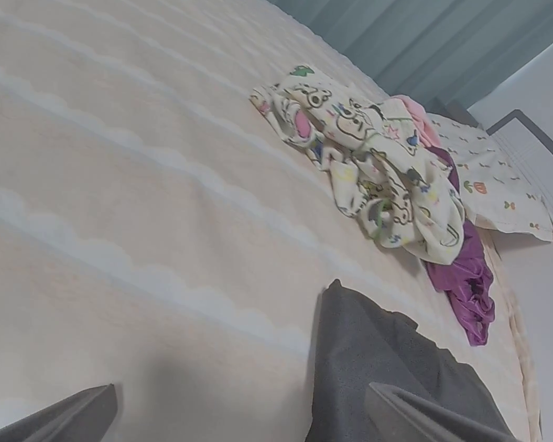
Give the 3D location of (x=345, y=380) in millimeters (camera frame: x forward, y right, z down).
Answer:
(128, 39, 83)

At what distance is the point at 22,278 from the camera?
80 mm

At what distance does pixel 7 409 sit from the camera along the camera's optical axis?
0.171 feet

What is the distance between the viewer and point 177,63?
0.242 metres

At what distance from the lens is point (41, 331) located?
7.6 centimetres

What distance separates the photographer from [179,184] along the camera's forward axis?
0.524ft

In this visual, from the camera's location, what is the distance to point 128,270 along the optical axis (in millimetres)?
113

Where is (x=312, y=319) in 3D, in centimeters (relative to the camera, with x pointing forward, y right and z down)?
(16.9, 2.4, 6.3)

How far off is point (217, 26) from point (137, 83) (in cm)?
26.6

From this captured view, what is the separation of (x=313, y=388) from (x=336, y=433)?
3.6cm

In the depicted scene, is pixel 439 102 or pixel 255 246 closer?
pixel 255 246

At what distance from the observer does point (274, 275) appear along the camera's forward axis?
0.168m

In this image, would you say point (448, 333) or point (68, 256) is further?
point (448, 333)

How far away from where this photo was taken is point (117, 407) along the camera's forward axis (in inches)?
3.05

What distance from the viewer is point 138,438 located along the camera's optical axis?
0.076 m

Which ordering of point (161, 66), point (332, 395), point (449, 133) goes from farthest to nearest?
point (449, 133) → point (161, 66) → point (332, 395)

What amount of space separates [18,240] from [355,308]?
188mm

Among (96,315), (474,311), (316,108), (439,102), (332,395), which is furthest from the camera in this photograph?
(439,102)

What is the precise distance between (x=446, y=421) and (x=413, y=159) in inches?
10.42

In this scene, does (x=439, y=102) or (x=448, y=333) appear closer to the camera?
(x=448, y=333)

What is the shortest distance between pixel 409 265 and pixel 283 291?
21.3cm

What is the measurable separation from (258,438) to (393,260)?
238 millimetres

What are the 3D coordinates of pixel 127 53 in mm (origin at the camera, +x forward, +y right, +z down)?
(204, -127, -156)
